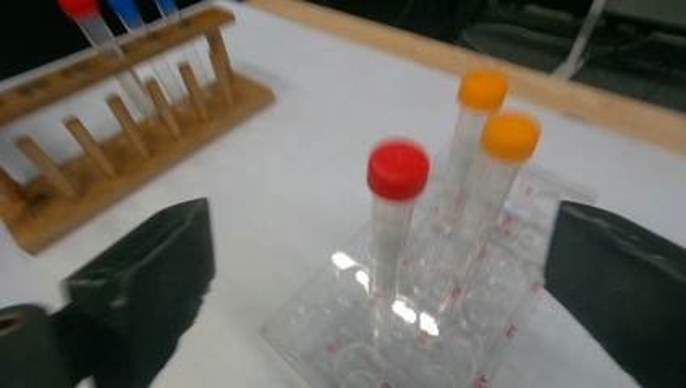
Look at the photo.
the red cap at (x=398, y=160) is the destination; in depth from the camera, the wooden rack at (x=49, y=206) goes closer
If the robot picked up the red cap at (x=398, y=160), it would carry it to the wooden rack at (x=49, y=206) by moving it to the left in the frame.
